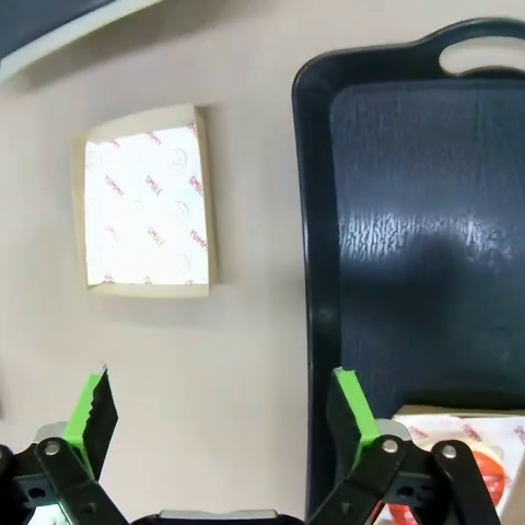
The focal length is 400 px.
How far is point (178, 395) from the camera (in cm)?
35.3
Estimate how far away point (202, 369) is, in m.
0.34
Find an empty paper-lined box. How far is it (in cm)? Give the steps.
Position in the image: (147, 211)
Opposite edges: (135, 114), (151, 298)
Size in pixels = sqrt((151 - 135)^2 + (298 - 114)^2) = 185 px
Real size ≈ 15.3 cm
Depth = focal length * real size / size in pixels = 400 * 15.3 / 185 = 33.1 cm
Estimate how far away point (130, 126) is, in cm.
30.7
